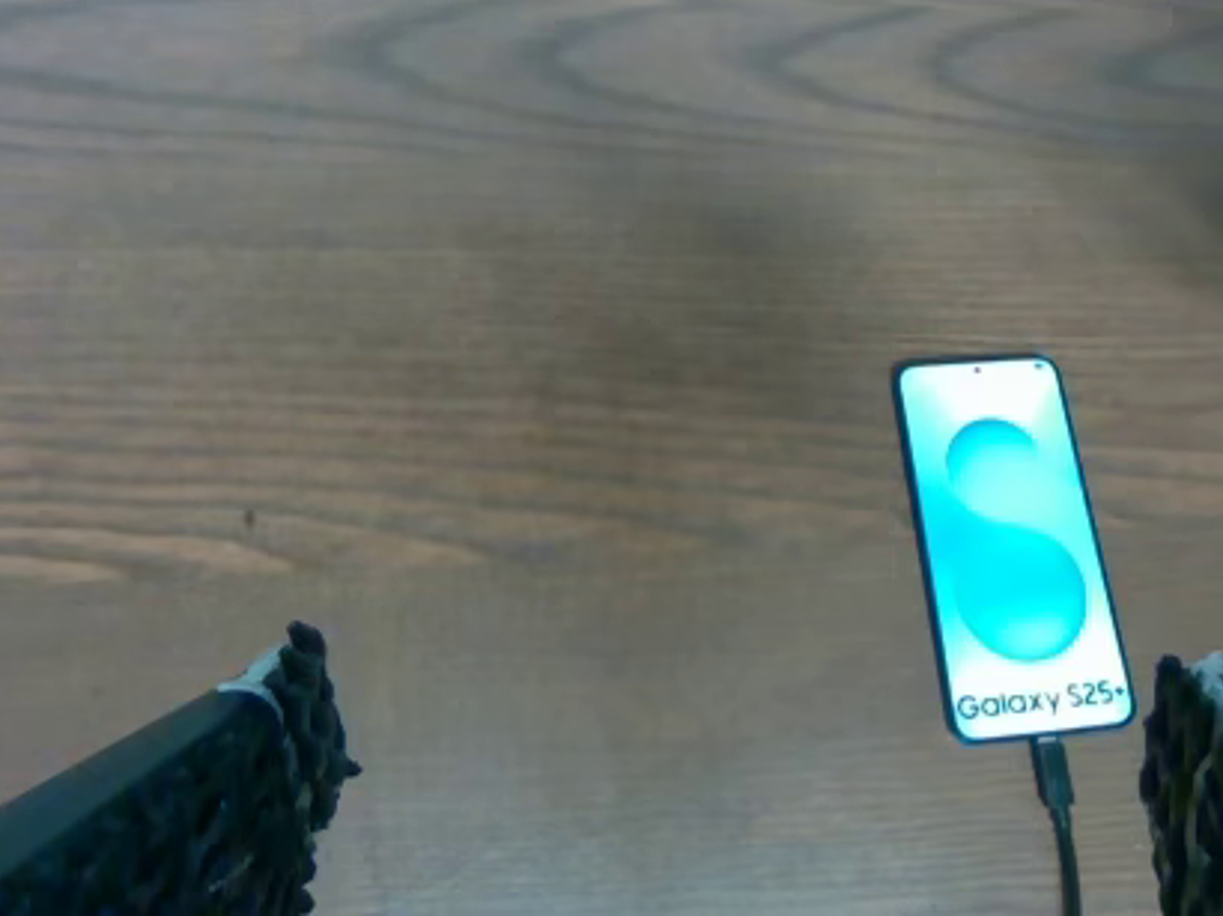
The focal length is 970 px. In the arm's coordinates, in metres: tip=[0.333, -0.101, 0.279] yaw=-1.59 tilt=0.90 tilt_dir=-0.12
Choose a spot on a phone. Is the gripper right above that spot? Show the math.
Phone: pixel (1033, 672)
Spot straight below the gripper: (648, 800)
Offset right in the picture ≈ 0.147 m
Offset up in the picture ≈ 0.047 m
Picture right, in the arm's axes = (cos(yaw), sin(yaw)) = (cos(-1.59), sin(-1.59)) = (-0.019, -1.000)
Picture up, in the arm's axes = (-sin(yaw), cos(yaw)) = (1.000, -0.019)
Move = offset right × picture right + offset up × picture up = 0.147 × (-0.019, -1.000) + 0.047 × (1.000, -0.019) = (0.044, -0.148) m
Goal = tip + move = (0.333, -0.101) + (0.044, -0.148) = (0.377, -0.249) m
Length of the move = √(0.044² + (-0.148)²) = 0.154 m
Lined up (within 0.02 m)? 0.154 ≥ 0.02, so no
